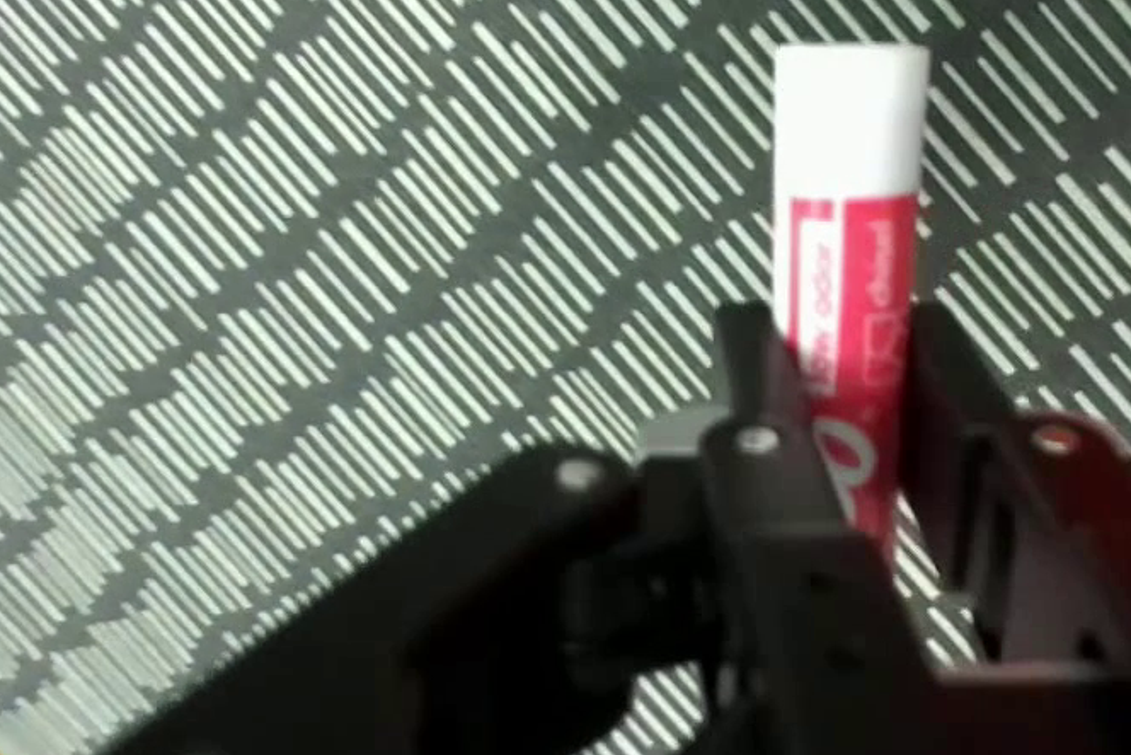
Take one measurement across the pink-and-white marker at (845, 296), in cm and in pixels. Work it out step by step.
Actual size ≈ 1.7 cm
Endpoints: (774, 291), (910, 302)
Size in pixels = √((910 − 774)² + (302 − 291)²) = 136 px
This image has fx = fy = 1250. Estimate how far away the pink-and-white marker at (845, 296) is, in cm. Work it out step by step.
Distance = focal length × actual size / size in pixels = 1250 × 1.7 / 136 = 15.6 cm
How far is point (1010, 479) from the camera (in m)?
0.12
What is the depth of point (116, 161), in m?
0.33
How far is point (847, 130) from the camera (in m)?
0.15
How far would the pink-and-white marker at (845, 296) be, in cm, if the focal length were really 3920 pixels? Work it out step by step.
Distance = focal length × actual size / size in pixels = 3920 × 1.7 / 136 = 49.0 cm
